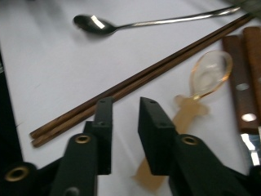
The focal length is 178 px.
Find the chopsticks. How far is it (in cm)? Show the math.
Location: (131, 86)
Edges: (33, 140), (251, 15)
Apparent size = √((251 - 33)² + (140 - 15)²) = 251 px
Real size ≈ 24.9 cm
Depth = focal length · real size / apparent size = 178 · 24.9 / 251 = 17.7 cm
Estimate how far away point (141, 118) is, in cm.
9.5
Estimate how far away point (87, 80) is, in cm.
18.2
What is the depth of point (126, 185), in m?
0.125
